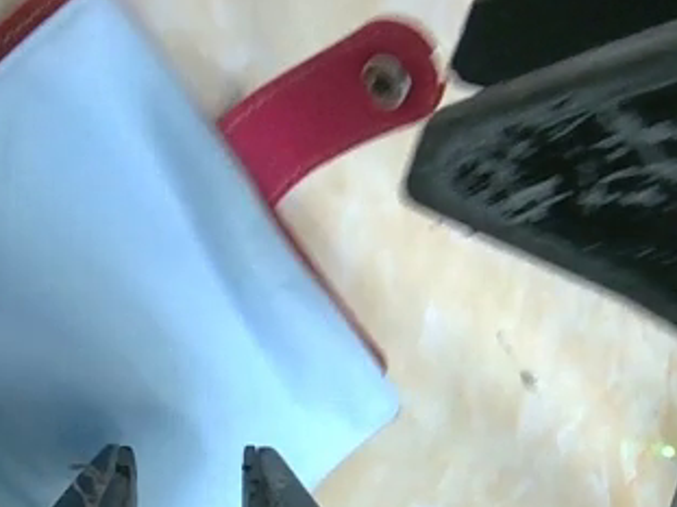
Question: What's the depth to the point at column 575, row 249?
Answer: 118 millimetres

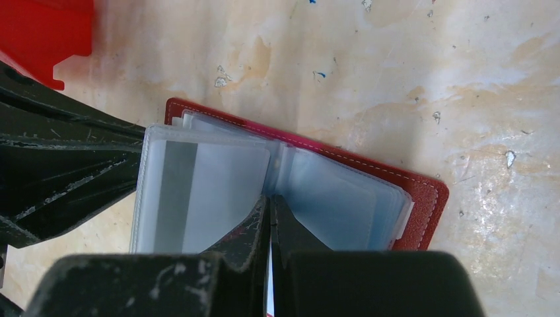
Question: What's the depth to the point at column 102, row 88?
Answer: 205 millimetres

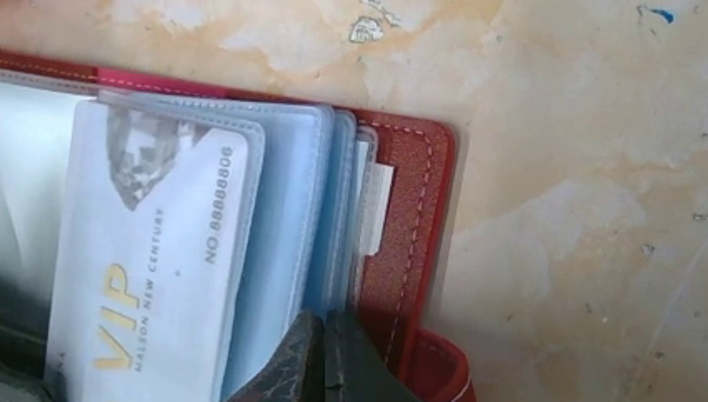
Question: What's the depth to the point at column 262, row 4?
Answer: 169 millimetres

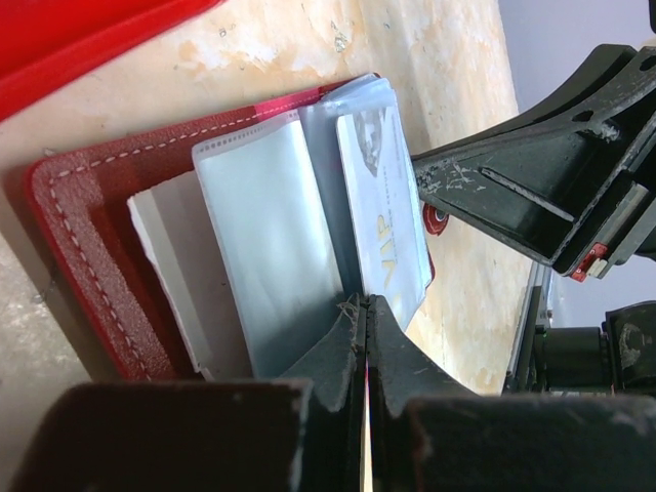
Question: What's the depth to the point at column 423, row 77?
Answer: 261 millimetres

